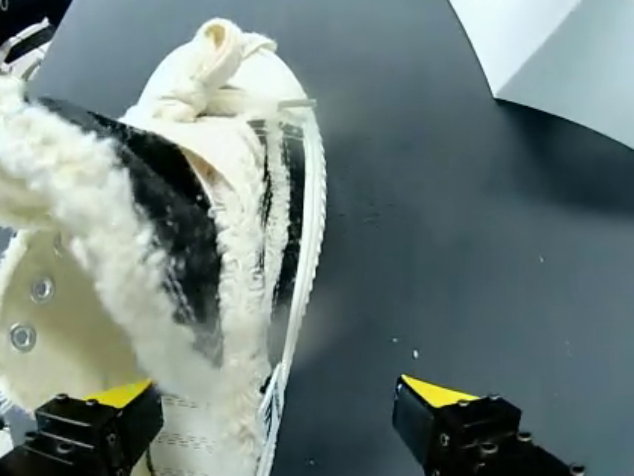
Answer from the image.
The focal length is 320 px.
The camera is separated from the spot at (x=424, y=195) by 17.2 centimeters.
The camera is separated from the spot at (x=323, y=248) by 16.3 centimeters.
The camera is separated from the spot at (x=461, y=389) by 15.5 centimeters.
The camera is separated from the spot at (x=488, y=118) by 18.5 centimeters.
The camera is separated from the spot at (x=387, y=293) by 16.1 centimeters.
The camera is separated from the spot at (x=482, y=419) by 6.8 centimeters.
